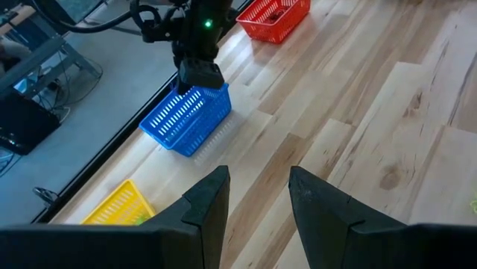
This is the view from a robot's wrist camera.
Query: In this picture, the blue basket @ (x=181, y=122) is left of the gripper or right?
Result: left
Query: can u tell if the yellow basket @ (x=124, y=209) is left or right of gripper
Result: left
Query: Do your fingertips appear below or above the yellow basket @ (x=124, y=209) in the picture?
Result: above
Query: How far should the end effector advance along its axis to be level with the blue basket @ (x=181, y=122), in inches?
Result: about 14.9 inches
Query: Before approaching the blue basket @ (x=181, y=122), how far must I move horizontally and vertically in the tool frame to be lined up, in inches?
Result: left: 5.2 inches; down: 3.5 inches
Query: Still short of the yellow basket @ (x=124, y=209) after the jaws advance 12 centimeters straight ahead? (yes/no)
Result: yes
